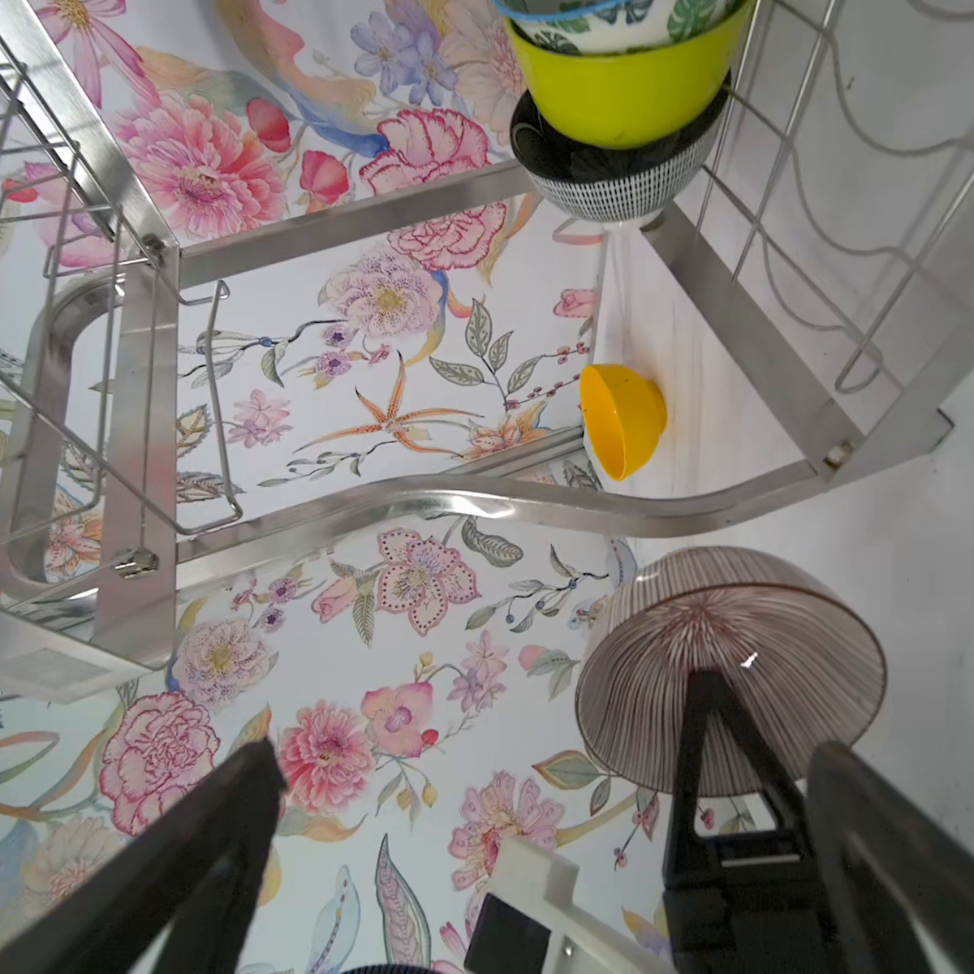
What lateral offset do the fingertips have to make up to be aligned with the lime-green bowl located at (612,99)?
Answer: right by 3.7cm
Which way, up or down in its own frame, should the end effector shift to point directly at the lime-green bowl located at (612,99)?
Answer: up
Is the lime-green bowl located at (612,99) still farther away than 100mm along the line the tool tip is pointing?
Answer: yep
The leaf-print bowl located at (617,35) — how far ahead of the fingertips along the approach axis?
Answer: 19.6cm
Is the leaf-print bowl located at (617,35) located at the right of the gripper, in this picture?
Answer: yep
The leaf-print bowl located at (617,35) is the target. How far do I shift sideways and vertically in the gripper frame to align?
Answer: right by 3.5cm, up by 13.1cm
